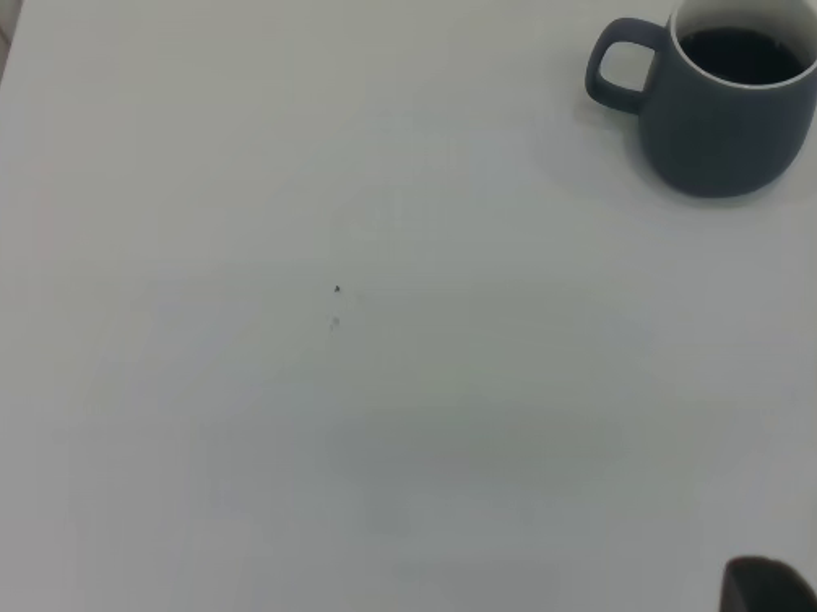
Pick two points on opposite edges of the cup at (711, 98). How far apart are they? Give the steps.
Physical size ~ 12.7 cm
Edges: (593, 98), (816, 98)
Apparent size = 816 - 593 = 223 px
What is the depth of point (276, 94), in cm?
61.1
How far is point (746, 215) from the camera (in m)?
0.57
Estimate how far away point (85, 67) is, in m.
0.62
